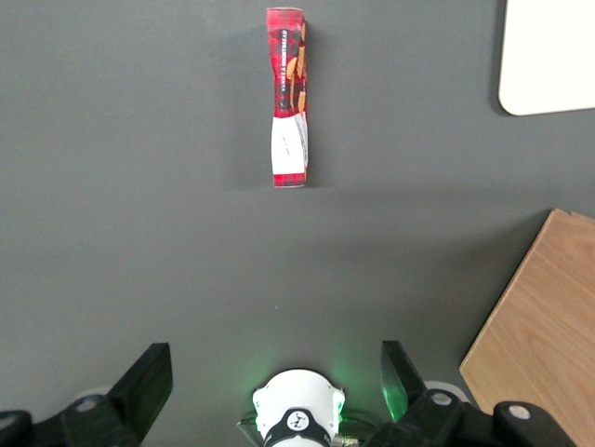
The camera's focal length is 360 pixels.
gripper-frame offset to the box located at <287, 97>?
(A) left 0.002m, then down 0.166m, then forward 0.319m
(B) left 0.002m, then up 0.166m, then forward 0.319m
B
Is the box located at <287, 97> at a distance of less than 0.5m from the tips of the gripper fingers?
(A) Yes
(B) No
A
